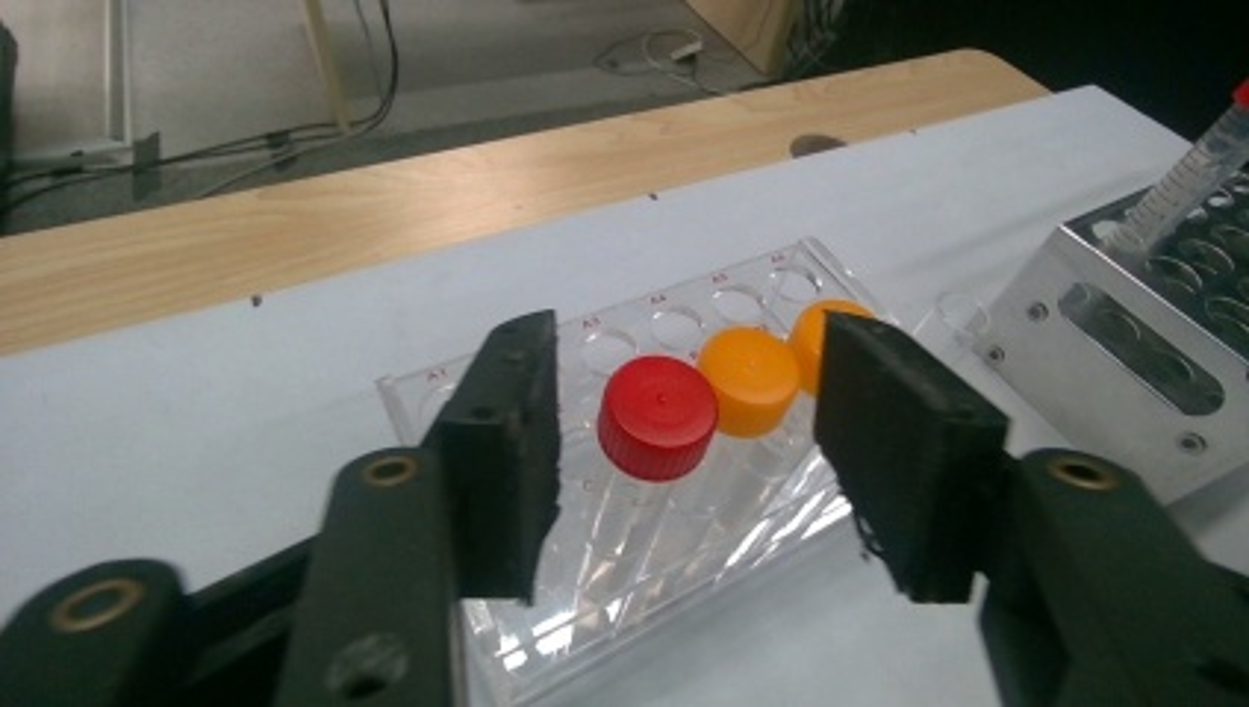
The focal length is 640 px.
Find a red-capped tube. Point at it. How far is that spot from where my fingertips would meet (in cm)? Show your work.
Where the fingertips would meet: at (678, 396), depth ≈ 11.4 cm
Red-capped tube: at (658, 416), depth ≈ 11.0 cm
Ahead = object depth − fingertip depth = 11.0 − 11.4 = -0.4 cm
Right of the fingertips ≈ -0.4 cm
Down from the fingertips ≈ 0.3 cm
Straight-line distance = √(ahead² + right² + down²) = √((-0.4)² + (-0.4)² + 0.3²) = 0.6 cm
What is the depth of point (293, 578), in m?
0.07
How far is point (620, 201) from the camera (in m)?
0.34
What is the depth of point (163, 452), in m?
0.23
